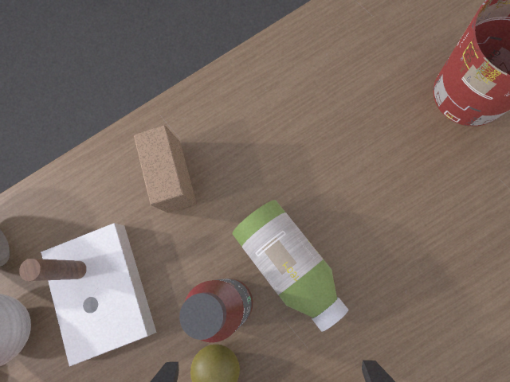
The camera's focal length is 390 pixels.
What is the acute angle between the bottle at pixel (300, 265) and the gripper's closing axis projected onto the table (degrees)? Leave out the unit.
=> 53
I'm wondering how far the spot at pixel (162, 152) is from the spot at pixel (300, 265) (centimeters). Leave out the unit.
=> 15.9
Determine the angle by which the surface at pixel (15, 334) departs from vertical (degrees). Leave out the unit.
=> 13
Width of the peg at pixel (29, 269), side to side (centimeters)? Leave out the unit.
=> 1.7
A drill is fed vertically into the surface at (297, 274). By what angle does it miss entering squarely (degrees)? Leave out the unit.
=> 1
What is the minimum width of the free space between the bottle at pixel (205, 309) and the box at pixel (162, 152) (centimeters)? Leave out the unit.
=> 7.9
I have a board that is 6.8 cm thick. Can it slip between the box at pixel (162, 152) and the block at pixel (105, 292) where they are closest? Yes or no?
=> No
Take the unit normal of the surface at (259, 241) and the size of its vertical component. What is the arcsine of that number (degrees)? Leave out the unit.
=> 68
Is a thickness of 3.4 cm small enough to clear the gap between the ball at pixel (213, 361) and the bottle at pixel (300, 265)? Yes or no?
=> Yes
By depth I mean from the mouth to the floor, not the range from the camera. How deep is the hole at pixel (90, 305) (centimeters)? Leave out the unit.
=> 1.3
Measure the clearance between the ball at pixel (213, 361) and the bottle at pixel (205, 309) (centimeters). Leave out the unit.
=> 1.2
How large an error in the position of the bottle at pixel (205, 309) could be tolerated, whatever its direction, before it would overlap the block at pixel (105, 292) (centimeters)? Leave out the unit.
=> 5.3
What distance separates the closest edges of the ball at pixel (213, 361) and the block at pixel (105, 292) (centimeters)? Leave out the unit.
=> 4.7
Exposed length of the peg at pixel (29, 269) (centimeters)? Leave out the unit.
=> 6.9
